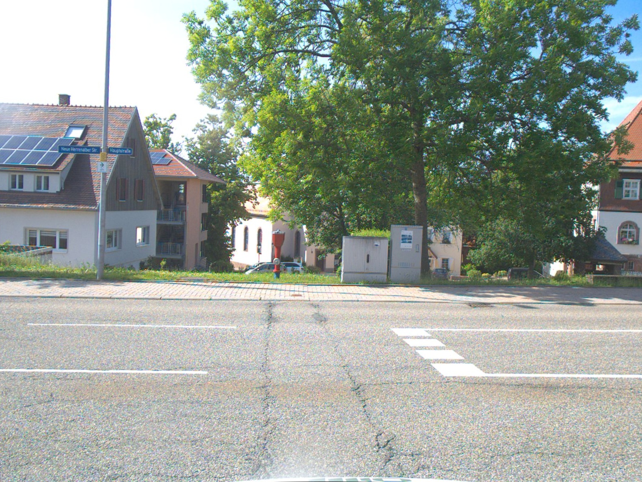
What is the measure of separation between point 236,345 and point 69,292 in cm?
676

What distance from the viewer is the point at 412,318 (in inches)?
439

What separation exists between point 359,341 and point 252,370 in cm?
232

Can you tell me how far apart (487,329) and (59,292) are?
8.83 m

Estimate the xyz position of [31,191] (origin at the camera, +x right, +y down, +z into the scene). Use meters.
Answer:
(-17.35, -2.81, 38.88)

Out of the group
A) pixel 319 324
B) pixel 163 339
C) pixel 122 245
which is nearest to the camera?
pixel 163 339

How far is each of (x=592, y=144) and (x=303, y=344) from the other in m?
12.6

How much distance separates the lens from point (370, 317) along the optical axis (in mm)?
11136

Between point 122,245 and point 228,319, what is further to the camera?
point 122,245

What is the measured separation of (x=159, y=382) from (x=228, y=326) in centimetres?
347

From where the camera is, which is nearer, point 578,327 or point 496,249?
point 578,327

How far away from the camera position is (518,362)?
302 inches

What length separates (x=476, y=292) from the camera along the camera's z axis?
1484cm

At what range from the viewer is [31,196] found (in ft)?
127

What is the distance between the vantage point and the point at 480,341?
901cm

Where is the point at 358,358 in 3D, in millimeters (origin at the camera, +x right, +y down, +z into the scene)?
(445, 1333, 7752)

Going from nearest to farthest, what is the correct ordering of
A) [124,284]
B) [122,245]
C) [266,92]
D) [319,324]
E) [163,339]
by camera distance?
1. [163,339]
2. [319,324]
3. [124,284]
4. [266,92]
5. [122,245]

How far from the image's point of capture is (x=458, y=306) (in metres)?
12.8

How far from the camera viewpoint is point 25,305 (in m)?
12.0

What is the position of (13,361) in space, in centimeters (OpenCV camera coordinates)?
(-340, 127, 719)

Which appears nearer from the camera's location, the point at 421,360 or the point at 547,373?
the point at 547,373

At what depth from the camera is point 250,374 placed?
688cm

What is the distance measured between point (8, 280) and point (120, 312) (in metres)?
5.69
